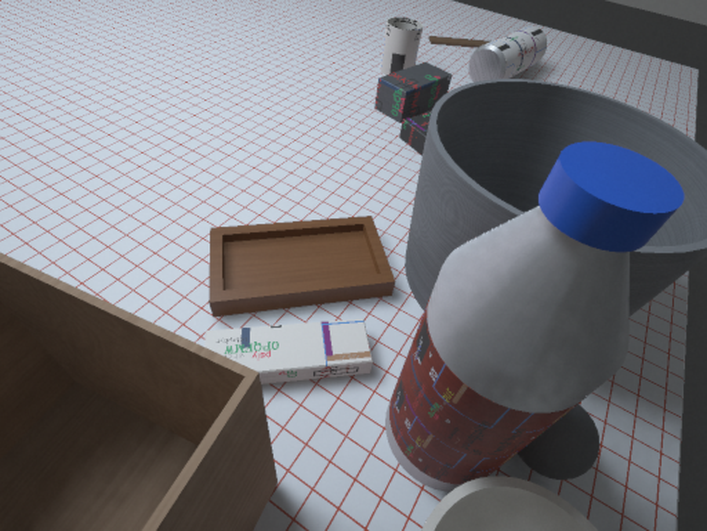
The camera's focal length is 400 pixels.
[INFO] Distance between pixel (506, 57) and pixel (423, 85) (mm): 144 mm
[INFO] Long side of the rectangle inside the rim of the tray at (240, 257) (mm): 108 mm
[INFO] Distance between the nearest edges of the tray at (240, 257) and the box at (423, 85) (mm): 186 mm
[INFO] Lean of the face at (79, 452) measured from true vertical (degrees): 90 degrees
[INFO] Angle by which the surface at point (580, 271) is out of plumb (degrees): 29 degrees
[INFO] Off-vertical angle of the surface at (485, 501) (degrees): 18 degrees
